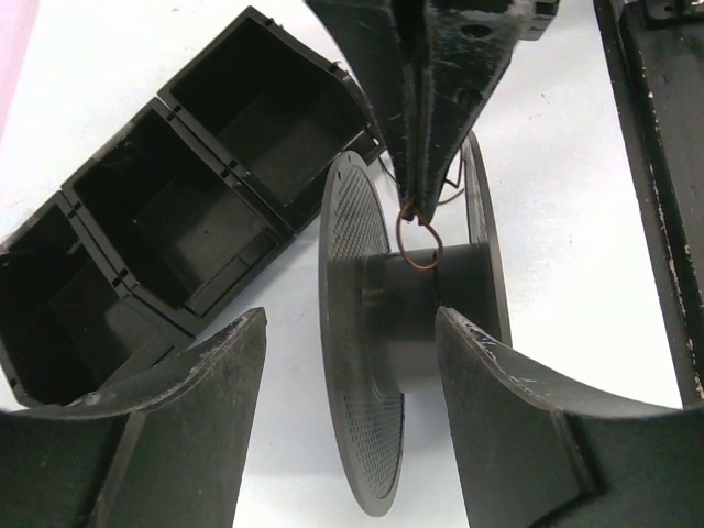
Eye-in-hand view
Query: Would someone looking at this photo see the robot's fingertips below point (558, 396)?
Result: No.
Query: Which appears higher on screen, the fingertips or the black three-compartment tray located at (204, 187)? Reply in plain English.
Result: The black three-compartment tray located at (204, 187) is higher in the picture.
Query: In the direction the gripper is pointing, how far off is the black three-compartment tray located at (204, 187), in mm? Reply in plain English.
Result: The forward distance from the fingertips along the gripper's pointing direction to the black three-compartment tray located at (204, 187) is 262 mm.
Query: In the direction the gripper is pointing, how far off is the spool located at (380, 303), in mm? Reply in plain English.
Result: The forward distance from the fingertips along the gripper's pointing direction to the spool located at (380, 303) is 47 mm.
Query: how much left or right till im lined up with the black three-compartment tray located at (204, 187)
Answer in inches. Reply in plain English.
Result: The off-center distance of the black three-compartment tray located at (204, 187) from the gripper centerline is 6 in to the left.
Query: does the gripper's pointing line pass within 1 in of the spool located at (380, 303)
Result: No
